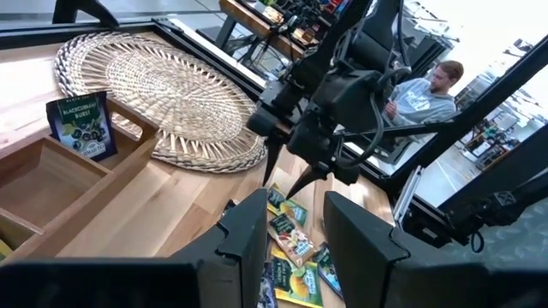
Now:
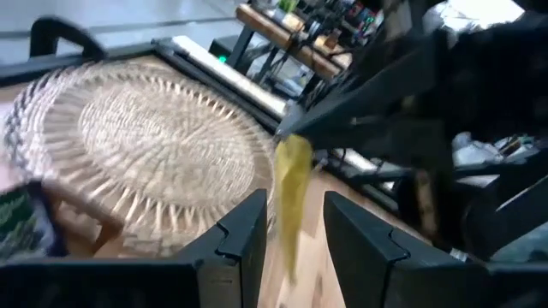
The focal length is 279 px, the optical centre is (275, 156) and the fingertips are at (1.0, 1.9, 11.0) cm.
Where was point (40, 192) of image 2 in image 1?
[104, 102]
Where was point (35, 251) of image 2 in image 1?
[100, 142]
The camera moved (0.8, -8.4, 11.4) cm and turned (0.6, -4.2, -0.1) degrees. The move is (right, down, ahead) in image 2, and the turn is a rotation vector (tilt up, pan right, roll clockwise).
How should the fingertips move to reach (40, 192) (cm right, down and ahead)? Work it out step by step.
Match in image 1: (104, 102)
Lens distortion: small
Corrected for the turn = (104, 102) rotated by (-0.6, 4.2, 0.1) degrees = (131, 107)
Parallax in x = 131 - 40 = 91 px
Pixels from centre = 131 - 275 = -144 px
Depth = (focal length * move right - pixels from centre * move ahead) / parallax = (279 * 0.8 - (-144) * 11.4) / 91 = (223.2 - (-1641.6)) / 91 = 1864.8 / 91 = 20.5 cm
Right of the camera ~ -17.6 cm
Down from the camera ~ 2.6 cm
From the fingertips = (right, down, depth) - fingertips = (-17.6, 2.6, 20.5) - (1.0, 1.9, 11.0) = (-18.6, 0.7, 9.5) cm
Between the fingers? no
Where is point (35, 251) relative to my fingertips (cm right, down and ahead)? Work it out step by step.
Match in image 1: (100, 142)
Lens distortion: small
Corrected for the turn = (100, 142) rotated by (-0.6, 4.2, 0.1) degrees = (127, 145)
Parallax in y = 145 - 251 = -106 px
Pixels from centre = 145 - 156 = -11 px
Depth = (focal length * move down - pixels from centre * move ahead) / parallax = (279 * (-8.4) - (-11) * 11.4) / (-106) = (-2343.6 - (-125.4)) / (-106) = -2218.2 / (-106) = 20.9 cm
Right of the camera ~ -18.3 cm
Down from the camera ~ 7.2 cm
From the fingertips = (right, down, depth) - fingertips = (-18.3, 7.2, 20.9) - (1.0, 1.9, 11.0) = (-19.3, 5.3, 9.9) cm
Between the fingers? no
